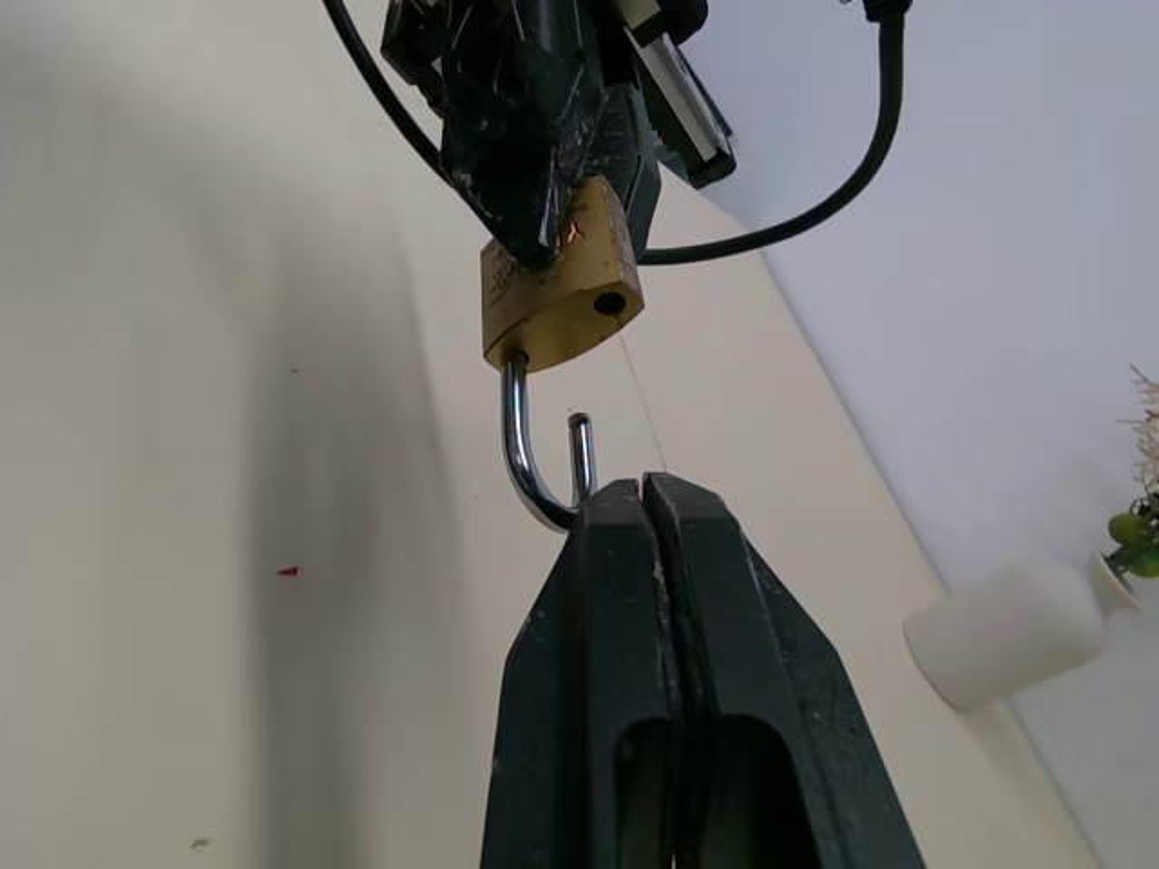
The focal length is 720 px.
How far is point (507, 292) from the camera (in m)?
0.129
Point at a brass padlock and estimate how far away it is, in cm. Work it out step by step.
Location: (553, 312)
Edges: (483, 332), (630, 238)
Size in the image = √((630 - 483)² + (332 - 238)²) = 174 px
True size ≈ 3.1 cm
Distance from the camera = focal length × true size / size in the image = 720 × 3.1 / 174 = 12.8 cm
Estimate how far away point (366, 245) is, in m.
0.342
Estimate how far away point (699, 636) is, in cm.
6.5
